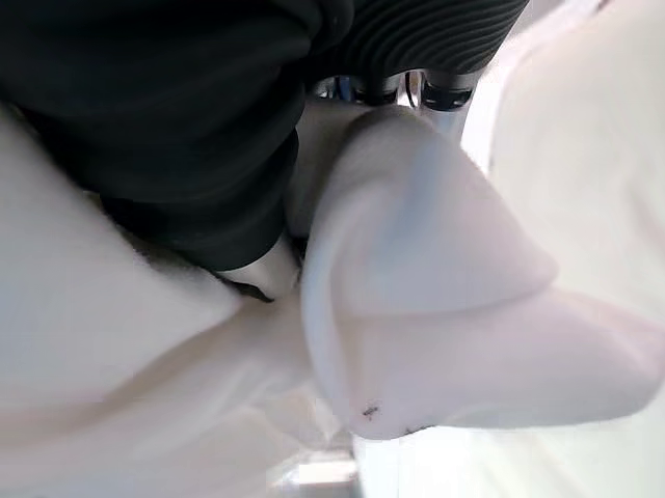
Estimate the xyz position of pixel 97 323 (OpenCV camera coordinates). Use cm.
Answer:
(-4.9, 1.3, 7.2)

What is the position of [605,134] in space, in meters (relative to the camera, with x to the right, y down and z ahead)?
(0.310, -0.141, 0.353)

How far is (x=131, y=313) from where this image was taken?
0.244ft

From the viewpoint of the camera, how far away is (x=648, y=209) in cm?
32.3

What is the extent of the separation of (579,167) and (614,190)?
0.148ft

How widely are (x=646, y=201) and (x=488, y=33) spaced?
384 mm

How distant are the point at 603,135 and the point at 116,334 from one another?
18.85 inches

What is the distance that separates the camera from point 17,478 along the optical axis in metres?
0.086

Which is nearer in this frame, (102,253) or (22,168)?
(22,168)

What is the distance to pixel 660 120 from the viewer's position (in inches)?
12.28

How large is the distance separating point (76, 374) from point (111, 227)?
0.123 feet

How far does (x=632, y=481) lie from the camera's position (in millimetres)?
339

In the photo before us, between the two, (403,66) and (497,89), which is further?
(497,89)

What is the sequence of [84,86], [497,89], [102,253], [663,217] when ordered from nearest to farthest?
[84,86] → [102,253] → [663,217] → [497,89]

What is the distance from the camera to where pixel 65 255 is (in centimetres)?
6.5

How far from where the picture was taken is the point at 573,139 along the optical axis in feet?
1.252

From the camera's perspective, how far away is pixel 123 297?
0.073 m

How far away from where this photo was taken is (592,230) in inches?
14.75

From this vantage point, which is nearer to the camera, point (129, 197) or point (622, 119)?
point (129, 197)

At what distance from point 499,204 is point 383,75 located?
4.5 centimetres

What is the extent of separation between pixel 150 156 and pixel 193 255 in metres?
0.024

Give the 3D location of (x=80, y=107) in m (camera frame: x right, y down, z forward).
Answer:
(-0.029, -0.019, 0.039)

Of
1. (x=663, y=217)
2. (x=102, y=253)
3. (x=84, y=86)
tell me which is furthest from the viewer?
(x=663, y=217)
